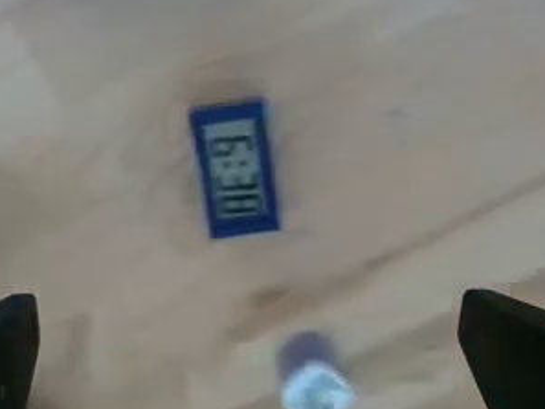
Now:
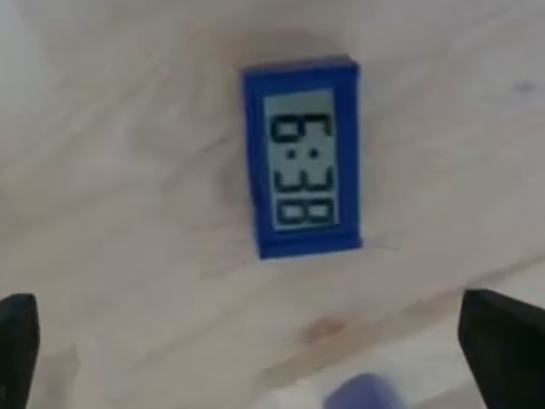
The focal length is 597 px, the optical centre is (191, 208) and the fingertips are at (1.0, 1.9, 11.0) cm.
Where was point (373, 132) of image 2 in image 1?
[286, 149]
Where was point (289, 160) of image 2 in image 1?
[225, 168]
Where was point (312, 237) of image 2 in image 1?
[245, 221]
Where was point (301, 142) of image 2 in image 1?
[233, 155]
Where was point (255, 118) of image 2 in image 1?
[200, 140]
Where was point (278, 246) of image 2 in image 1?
[223, 229]
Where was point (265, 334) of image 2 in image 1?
[224, 300]
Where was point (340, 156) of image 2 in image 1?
[261, 165]
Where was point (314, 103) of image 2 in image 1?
[240, 129]
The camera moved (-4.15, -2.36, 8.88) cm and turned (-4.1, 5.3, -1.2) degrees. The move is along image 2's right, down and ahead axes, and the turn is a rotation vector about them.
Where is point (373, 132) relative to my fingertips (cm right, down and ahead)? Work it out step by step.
Same point in image 1: (286, 149)
Lens distortion: small
Without the rotation = (286, 149) rotated by (4.1, -5.3, 1.2) degrees = (232, 108)
Disparity in x = 232 - 373 = -141 px
Pixels from centre = 232 - 191 = 41 px
Depth = (focal length * move right - pixels from centre * move ahead) / disparity = (597 * (-4.15) - 41 * 8.88) / (-141) = (-2477.55 - 364.08) / (-141) = -2841.63 / (-141) = 20.2 cm
Right of the camera = (x - centre x) * depth / focal length = (373 - 191) * 20.2 / 597 = 6.2 cm
Down from the camera = (y - centre y) * depth / focal length = (132 - 208) * 20.2 / 597 = -2.6 cm
From the fingertips = (right, down, depth) - fingertips = (6.2, -2.6, 20.2) - (1.0, 1.9, 11.0) = (5.2, -4.5, 9.2) cm
Between the fingers? no
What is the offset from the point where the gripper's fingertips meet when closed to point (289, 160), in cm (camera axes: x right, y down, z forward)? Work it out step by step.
Same point in image 1: (225, 168)
Lens distortion: small
Without the rotation = (225, 168) rotated by (4.1, -5.3, 1.2) degrees = (171, 125)
Disparity in x = 171 - 289 = -118 px
Pixels from centre = 171 - 191 = -20 px
Depth = (focal length * move right - pixels from centre * move ahead) / disparity = (597 * (-4.15) - (-20) * 8.88) / (-118) = (-2477.55 - (-177.6)) / (-118) = -2299.95 / (-118) = 19.5 cm
Right of the camera = (x - centre x) * depth / focal length = (289 - 191) * 19.5 / 597 = 3.2 cm
Down from the camera = (y - centre y) * depth / focal length = (160 - 208) * 19.5 / 597 = -1.6 cm
From the fingertips = (right, down, depth) - fingertips = (3.2, -1.6, 19.5) - (1.0, 1.9, 11.0) = (2.2, -3.5, 8.5) cm
Between the fingers? no
